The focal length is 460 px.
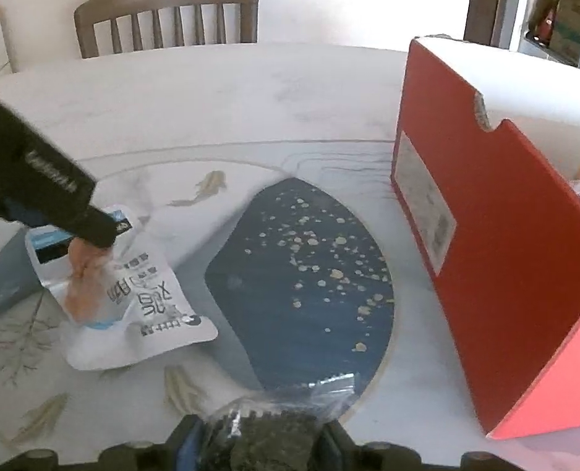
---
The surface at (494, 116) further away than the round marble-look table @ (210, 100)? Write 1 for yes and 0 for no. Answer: 0
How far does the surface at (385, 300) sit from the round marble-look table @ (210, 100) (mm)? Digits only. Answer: 284
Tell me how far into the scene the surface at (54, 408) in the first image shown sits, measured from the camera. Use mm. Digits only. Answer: 177
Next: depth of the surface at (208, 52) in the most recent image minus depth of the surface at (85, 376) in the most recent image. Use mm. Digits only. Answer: 365
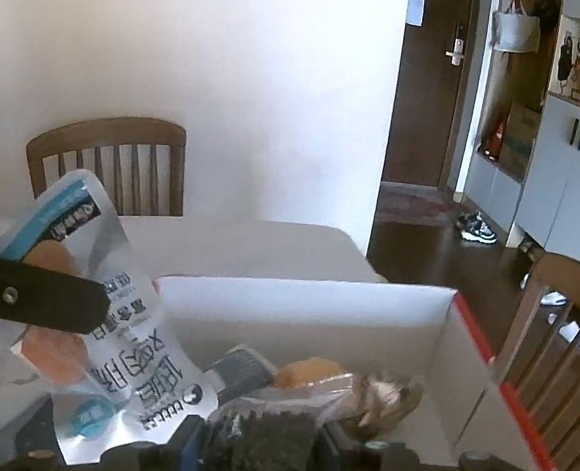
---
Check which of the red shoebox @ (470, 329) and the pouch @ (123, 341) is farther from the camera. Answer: red shoebox
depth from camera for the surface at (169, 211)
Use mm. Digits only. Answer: 1341
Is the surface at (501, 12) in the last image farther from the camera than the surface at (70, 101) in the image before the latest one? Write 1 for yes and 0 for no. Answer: 1
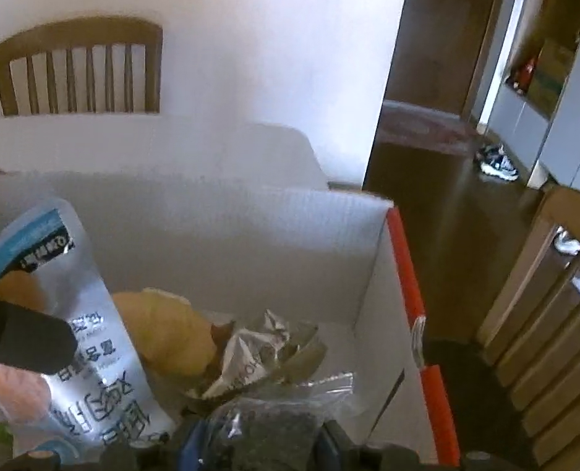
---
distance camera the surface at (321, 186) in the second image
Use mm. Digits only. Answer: 1437
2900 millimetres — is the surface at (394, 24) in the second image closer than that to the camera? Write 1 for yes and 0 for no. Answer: 1
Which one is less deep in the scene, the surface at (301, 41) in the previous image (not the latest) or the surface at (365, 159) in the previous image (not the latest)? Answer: surface at (301, 41) in the previous image (not the latest)
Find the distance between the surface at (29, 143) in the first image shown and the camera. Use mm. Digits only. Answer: 130
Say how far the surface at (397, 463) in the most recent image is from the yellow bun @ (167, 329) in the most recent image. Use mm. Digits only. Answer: 172
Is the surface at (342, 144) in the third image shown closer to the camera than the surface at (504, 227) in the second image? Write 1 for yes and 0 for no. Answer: 1
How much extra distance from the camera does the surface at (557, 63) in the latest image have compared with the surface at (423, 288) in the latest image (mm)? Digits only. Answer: 476
